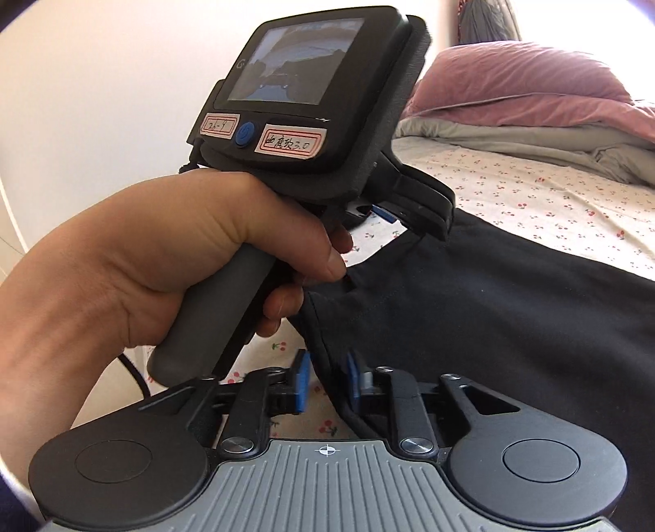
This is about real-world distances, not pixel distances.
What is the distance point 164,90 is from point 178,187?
1088 millimetres

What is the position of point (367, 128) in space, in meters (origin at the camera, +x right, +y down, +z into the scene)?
(0.010, -0.041, 0.073)

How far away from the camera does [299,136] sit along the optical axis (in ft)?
0.25

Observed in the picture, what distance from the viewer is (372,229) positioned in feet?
1.17

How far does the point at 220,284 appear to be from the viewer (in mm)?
105

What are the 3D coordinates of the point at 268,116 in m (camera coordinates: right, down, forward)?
(-0.019, -0.051, 0.083)

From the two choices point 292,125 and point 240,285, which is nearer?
point 292,125

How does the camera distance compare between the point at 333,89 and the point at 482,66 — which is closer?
the point at 333,89

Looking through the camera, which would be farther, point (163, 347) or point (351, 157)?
point (163, 347)

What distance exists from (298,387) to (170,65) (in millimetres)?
1175

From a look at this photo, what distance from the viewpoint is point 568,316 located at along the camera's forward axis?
5.70 inches

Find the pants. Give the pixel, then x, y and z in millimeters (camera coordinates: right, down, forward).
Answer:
(512, 311), at (109, 18, 160)

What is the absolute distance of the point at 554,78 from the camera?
430mm

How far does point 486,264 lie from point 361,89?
190 mm

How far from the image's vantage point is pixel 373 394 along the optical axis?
8.9 centimetres

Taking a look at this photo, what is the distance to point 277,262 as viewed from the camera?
118 mm

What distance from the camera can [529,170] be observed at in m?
0.44

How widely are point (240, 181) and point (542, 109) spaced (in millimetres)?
729
